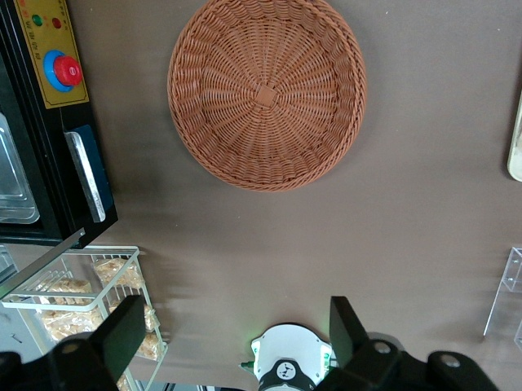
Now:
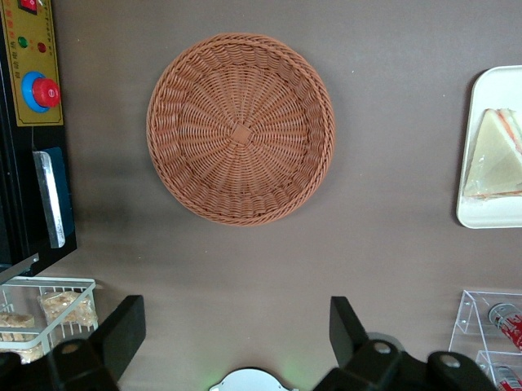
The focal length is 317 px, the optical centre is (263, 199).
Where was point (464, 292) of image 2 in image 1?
[512, 250]
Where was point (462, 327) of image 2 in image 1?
[509, 284]
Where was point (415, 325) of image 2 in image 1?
[456, 283]
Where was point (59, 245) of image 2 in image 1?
[100, 219]
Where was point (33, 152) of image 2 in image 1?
[64, 133]
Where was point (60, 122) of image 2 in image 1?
[86, 99]
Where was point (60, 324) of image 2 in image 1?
[114, 287]
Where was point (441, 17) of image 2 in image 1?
out of view
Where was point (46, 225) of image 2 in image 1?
[86, 201]
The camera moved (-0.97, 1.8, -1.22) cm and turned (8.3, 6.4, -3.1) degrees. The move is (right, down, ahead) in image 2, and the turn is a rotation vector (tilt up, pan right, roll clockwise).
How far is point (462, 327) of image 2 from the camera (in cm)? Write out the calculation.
In image 1: (509, 284)
Lens distortion: small
Without the rotation = (509, 284) rotated by (-8.3, -6.4, 3.1) degrees = (461, 339)
Disparity in y = 339 - 327 = 12 px
Pixels from centre = 339 - 199 = 140 px
Depth = (focal length × move down - pixels from centre × move ahead) / disparity = (317 × 1.8 - 140 × (-1.22)) / 12 = (570.6 - (-170.8)) / 12 = 741.4 / 12 = 61.8 cm
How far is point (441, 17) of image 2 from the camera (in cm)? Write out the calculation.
In image 1: out of view, so can't triangulate
Depth by eye ≈ 47.3 cm
